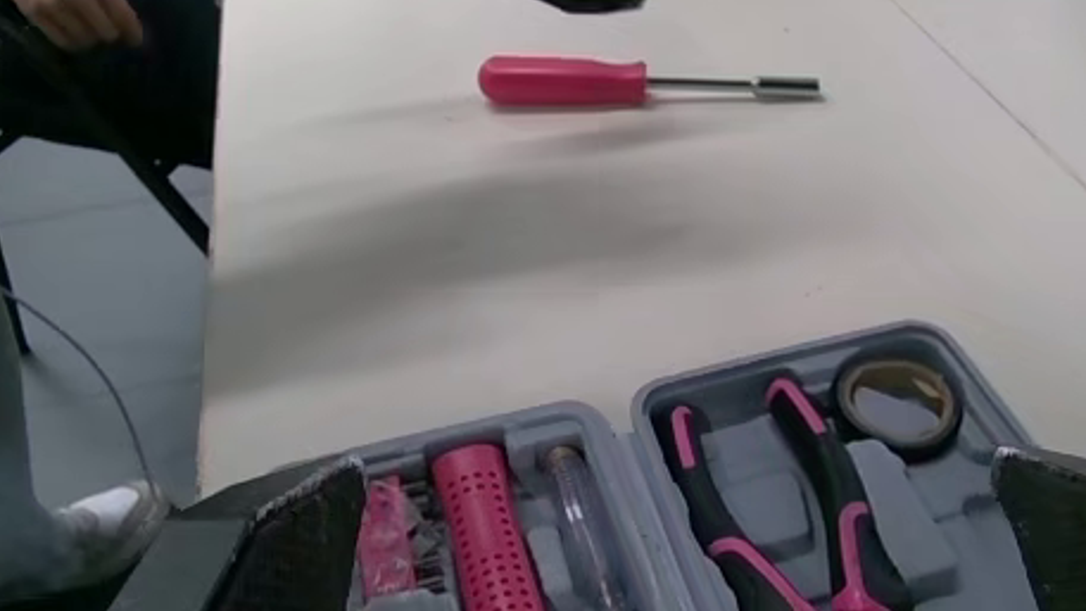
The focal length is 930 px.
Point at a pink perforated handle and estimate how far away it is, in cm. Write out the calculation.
Location: (500, 602)
Endpoints: (462, 602), (535, 584)
Apparent span = √((535 - 462)² + (602 - 584)²) = 75 px
Physical span ≈ 2.2 cm
Depth = focal length × physical span / apparent span = 930 × 2.2 / 75 = 27.3 cm
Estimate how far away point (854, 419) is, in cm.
31.3
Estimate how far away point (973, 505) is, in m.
0.290
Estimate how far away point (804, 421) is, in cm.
30.6
